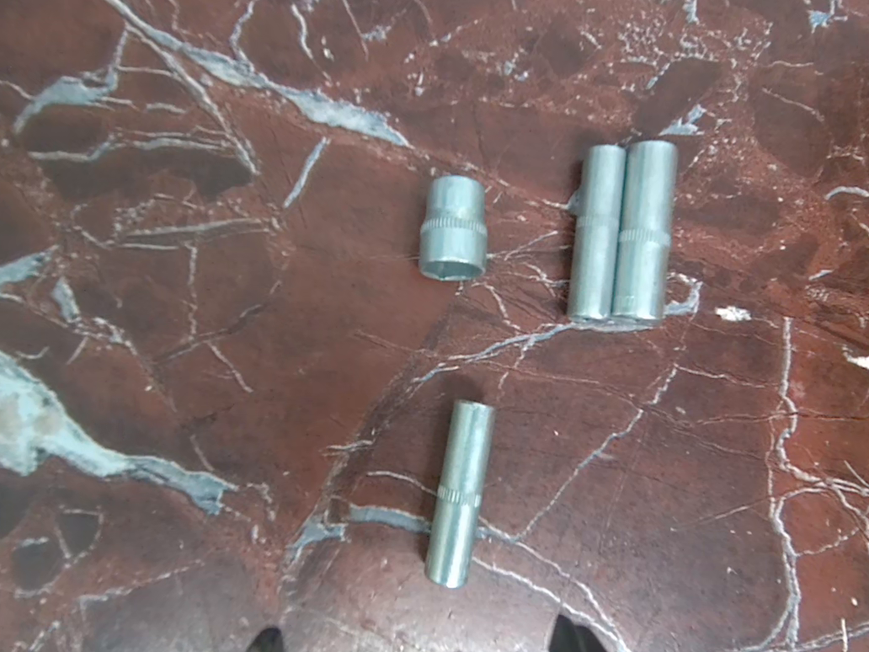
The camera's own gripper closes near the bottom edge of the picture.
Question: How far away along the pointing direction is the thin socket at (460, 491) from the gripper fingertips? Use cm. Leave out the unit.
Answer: 5.3

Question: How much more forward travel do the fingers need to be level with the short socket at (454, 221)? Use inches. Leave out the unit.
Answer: 3.2

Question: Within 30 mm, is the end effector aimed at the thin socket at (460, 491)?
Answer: yes

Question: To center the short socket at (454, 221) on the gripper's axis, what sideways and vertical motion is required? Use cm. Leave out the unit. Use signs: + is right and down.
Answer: 0.8, -4.5

